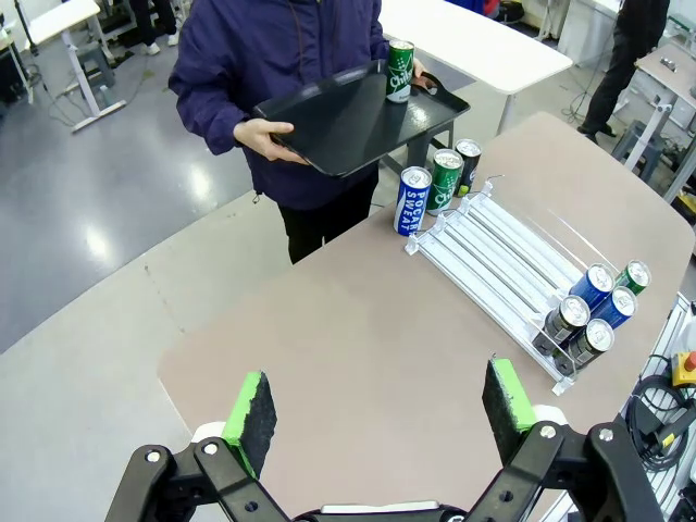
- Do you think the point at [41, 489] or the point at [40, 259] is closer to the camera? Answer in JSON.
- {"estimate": "point at [41, 489]"}
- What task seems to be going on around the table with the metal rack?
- Drink cans seem to be being moved between a rack and a tray held by a person.
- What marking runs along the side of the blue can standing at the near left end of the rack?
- White lettering reading SWEAT
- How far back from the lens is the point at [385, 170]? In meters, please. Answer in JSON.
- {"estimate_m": 2.05}
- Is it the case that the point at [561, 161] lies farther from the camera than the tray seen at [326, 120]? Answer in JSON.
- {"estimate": true}
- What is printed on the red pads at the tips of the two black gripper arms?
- The pads are not red; they are bright green and black, with no visible print.
